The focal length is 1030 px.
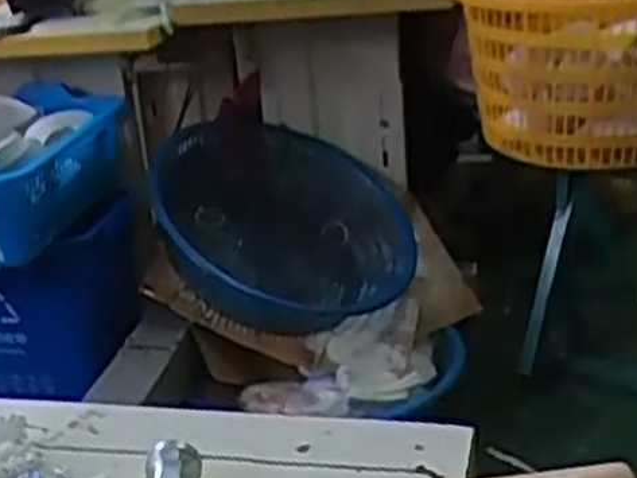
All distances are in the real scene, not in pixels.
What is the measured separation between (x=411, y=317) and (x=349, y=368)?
0.540 feet

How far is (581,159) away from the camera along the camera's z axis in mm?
1741

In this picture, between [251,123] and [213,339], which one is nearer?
[213,339]

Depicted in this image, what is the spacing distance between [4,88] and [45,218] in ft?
1.234

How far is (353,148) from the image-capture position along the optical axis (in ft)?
6.649

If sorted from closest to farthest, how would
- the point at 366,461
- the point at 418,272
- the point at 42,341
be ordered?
the point at 366,461 < the point at 42,341 < the point at 418,272

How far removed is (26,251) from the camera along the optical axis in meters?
1.609

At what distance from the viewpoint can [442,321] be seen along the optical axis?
213.9 centimetres

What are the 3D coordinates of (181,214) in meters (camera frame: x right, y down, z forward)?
(-0.258, -0.046, 1.915)

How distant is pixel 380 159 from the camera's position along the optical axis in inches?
80.31

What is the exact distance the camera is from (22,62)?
1.774 m

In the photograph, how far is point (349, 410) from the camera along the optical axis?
1.747 m

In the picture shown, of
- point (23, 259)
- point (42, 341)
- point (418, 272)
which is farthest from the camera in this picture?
point (418, 272)

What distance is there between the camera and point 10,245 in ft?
5.187

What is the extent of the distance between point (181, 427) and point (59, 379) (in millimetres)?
1323

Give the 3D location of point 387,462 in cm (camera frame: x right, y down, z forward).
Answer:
(3.7, 12.1, 55.7)

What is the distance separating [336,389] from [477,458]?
0.264 meters

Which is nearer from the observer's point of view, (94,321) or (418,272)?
(94,321)

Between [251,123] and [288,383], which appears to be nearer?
[288,383]

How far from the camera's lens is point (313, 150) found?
1997 millimetres

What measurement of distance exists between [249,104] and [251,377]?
0.611 meters

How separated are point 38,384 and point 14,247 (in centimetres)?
36.6

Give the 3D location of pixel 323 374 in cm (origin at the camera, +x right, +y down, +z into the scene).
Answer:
(0.9, 24.3, 183.8)
